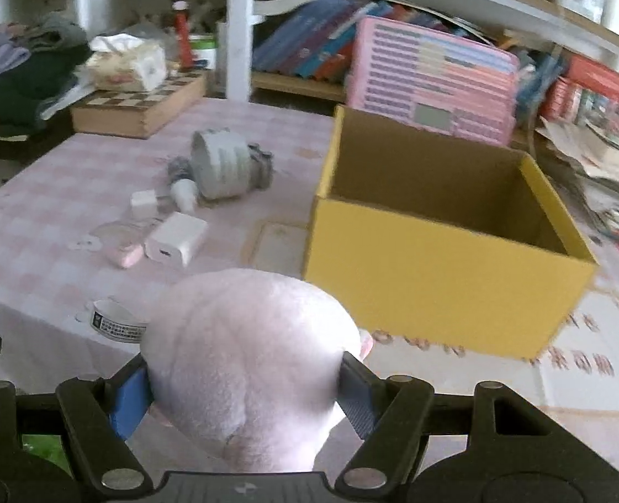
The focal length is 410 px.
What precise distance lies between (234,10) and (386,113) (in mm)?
335

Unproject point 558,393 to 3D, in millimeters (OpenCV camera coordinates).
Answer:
(239, 128, 319)

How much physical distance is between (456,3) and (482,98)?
10.94 inches

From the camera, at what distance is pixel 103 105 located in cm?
57.3

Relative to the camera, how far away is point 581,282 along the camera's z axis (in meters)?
0.284

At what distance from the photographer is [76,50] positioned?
63.8cm

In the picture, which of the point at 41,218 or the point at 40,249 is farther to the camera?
the point at 41,218

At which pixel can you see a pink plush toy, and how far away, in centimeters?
(252, 357), 10.6 centimeters

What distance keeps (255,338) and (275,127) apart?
61.4cm

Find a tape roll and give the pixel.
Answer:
(223, 164)

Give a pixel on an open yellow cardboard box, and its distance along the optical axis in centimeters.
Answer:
(445, 275), 30.0 centimeters

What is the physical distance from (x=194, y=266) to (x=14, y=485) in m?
0.346

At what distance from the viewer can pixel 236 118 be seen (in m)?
0.686

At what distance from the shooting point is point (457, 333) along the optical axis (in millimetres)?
336

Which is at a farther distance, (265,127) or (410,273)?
(265,127)

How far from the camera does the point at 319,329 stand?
4.59 inches

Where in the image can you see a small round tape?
(115,322)

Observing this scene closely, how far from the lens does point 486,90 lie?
0.688m

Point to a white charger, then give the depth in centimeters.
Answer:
[176, 237], 37.1 centimeters

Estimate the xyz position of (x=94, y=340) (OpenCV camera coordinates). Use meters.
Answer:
(-0.171, 0.072, 0.295)

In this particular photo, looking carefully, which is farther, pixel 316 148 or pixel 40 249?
pixel 316 148

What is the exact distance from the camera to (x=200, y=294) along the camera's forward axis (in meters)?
0.117
